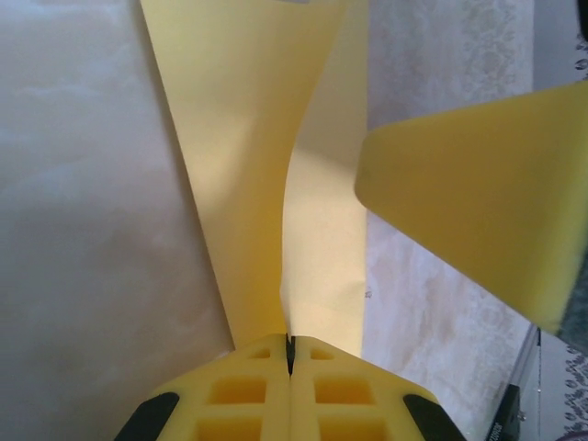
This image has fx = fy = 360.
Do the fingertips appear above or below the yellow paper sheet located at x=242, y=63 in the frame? In the frame, the fingertips are below the yellow paper sheet located at x=242, y=63.
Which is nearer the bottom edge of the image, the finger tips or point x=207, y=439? Point x=207, y=439 is nearer the bottom of the image than the finger tips.
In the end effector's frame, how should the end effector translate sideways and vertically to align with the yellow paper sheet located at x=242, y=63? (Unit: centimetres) You'd move 1.3 cm to the left and 6.8 cm up.
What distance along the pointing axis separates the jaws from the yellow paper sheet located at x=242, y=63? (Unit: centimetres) About 3.7 cm, forward only.
